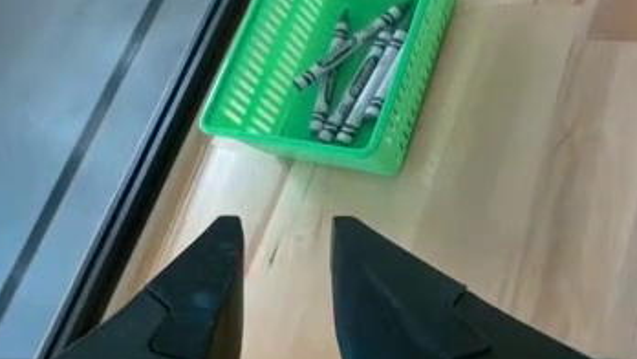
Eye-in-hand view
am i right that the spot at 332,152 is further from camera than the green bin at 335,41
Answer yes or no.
no
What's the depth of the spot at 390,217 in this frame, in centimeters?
32.5 cm
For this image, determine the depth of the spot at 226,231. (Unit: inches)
3.8 in
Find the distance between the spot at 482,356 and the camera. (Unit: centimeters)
6.3 cm
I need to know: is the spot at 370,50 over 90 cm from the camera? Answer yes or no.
no
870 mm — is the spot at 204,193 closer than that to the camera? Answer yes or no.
yes
